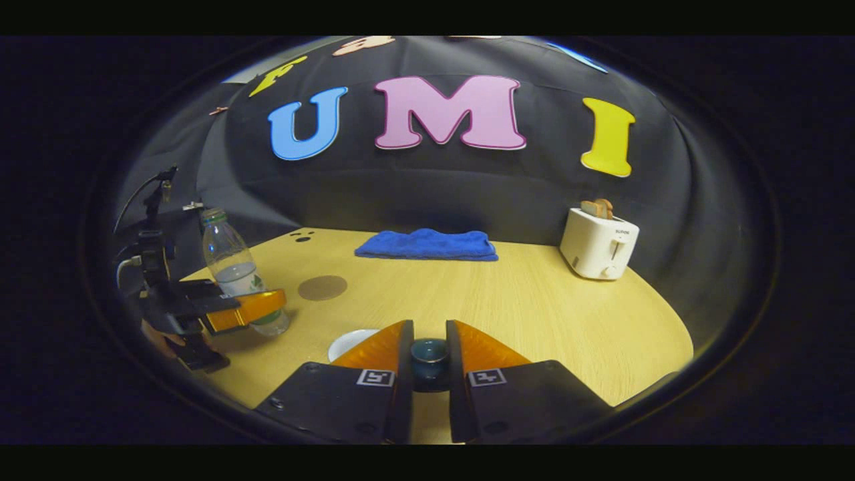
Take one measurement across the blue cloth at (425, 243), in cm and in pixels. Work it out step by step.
Physical size: about 33.8 cm
Edge pixels: (366, 242), (492, 245)
Size in the image = sqrt((492 - 366)^2 + (245 - 242)^2) = 126 px
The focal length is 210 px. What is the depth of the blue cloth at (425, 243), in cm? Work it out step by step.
Distance from the camera = focal length * physical size / size in the image = 210 * 33.8 / 126 = 56.3 cm
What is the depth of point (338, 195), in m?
0.618
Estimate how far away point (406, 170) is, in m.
0.539
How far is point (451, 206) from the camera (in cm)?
57.5
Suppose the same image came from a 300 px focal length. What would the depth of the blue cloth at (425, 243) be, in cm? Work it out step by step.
Distance from the camera = focal length * physical size / size in the image = 300 * 33.8 / 126 = 80.5 cm
